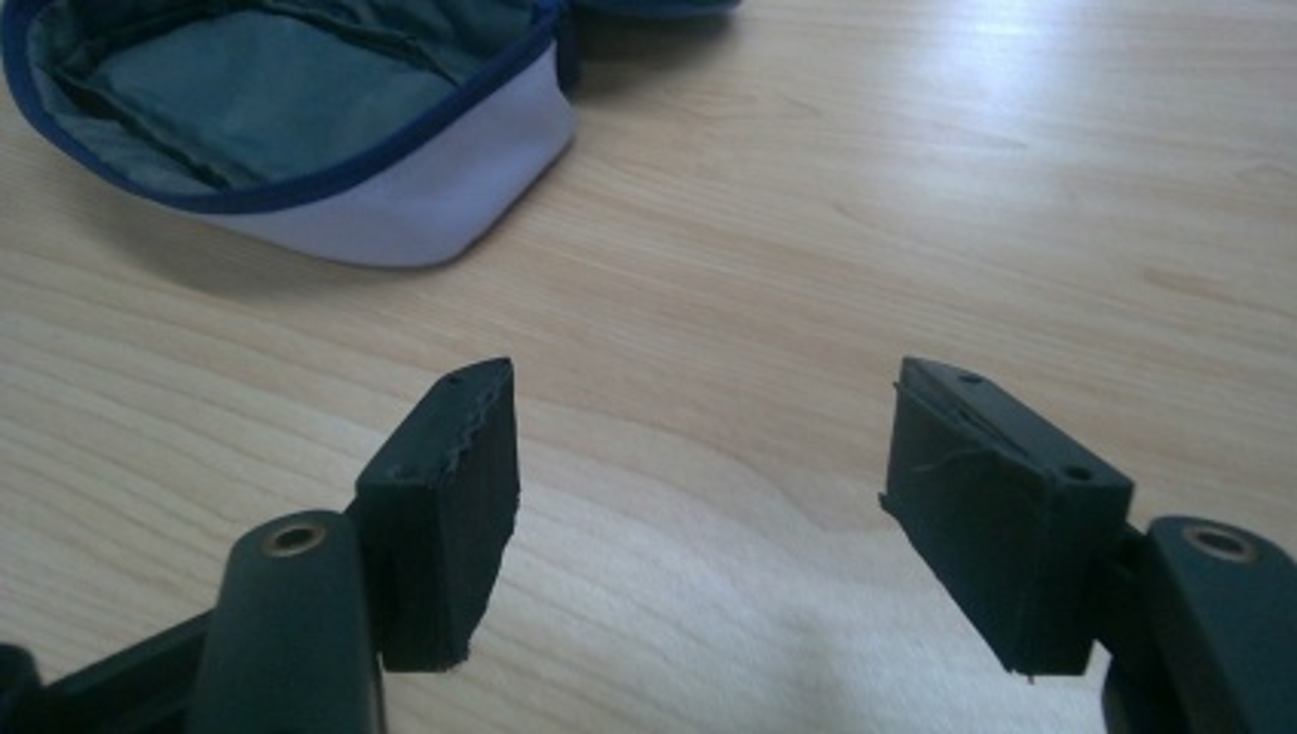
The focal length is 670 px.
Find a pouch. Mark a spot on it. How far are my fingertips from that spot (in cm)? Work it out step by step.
Where the fingertips would meet: at (699, 417), depth ≈ 11.2 cm
Pouch: at (344, 126), depth ≈ 24.8 cm
Ahead = object depth - fingertip depth = 24.8 - 11.2 = 13.6 cm
Right of the fingertips ≈ -12.2 cm
Down from the fingertips ≈ -9.9 cm
Straight-line distance = √(ahead² + right² + down²) = √(13.6² + (-12.2)² + (-9.9)²) = 20.8 cm
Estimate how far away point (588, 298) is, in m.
0.202
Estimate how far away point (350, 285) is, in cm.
21.2
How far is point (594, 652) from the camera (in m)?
0.142
